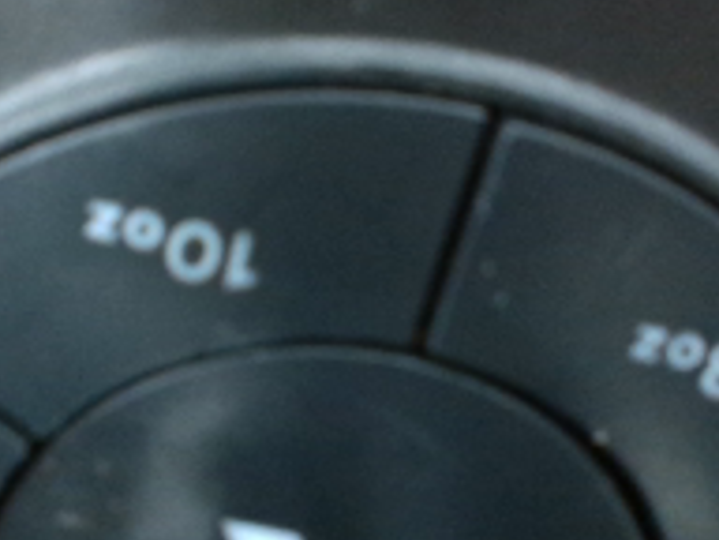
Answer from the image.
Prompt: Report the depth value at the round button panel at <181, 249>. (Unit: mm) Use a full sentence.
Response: The round button panel at <181, 249> has a depth from the camera of 55 mm.

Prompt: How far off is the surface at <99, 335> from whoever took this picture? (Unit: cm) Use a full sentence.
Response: In this image, the depth of the surface at <99, 335> is roughly 5.7 cm.

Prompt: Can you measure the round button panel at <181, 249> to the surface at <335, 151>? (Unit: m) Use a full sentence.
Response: A straight line from the round button panel at <181, 249> to the surface at <335, 151> would be 0.009 m long.

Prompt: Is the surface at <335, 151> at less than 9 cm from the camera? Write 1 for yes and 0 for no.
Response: 1

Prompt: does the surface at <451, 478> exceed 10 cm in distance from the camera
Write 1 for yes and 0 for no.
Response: 0

